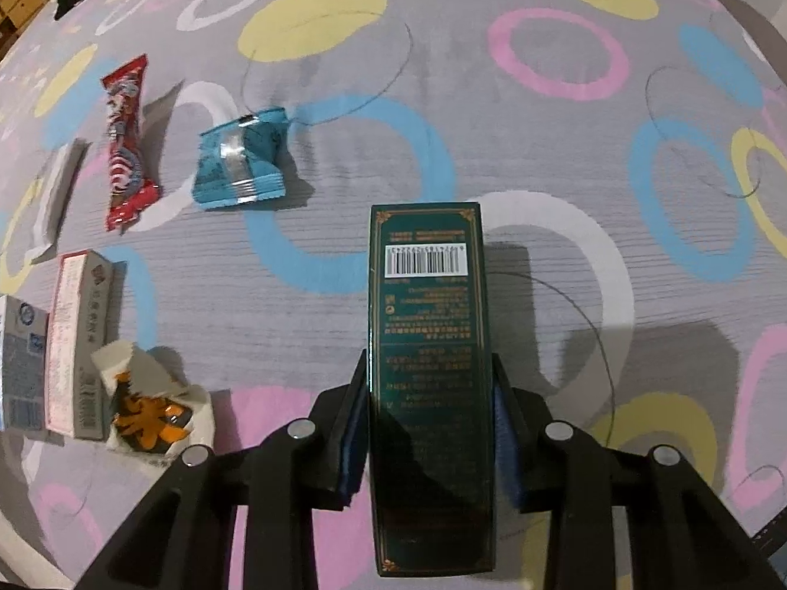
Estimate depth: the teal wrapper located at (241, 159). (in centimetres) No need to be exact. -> I'd estimate 14 centimetres.
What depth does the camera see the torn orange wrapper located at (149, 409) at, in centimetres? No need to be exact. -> 12 centimetres.
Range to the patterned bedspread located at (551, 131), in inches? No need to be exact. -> Roughly 7 inches from the viewpoint.
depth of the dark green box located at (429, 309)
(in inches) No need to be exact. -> Estimated at 4 inches.
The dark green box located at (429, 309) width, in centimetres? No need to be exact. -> Best guess: 3 centimetres.
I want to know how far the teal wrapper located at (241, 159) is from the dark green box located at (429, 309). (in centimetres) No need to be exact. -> About 11 centimetres, straight-line.
